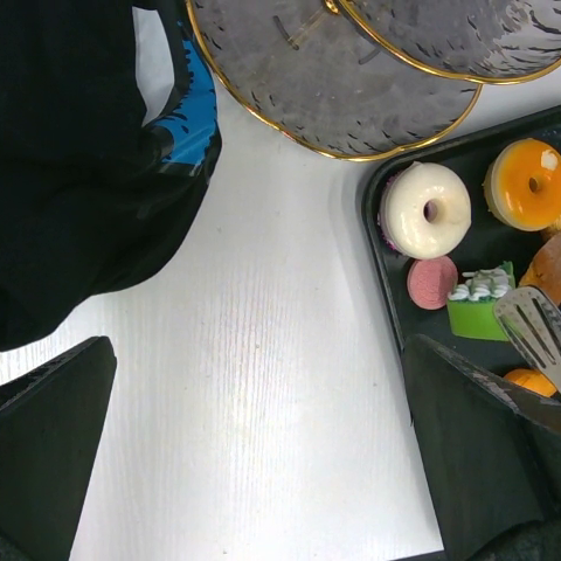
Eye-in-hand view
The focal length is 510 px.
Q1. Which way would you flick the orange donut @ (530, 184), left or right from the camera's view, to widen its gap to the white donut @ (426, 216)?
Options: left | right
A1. right

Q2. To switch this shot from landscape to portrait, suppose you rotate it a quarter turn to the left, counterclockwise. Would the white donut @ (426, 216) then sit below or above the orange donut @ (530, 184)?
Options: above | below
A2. below

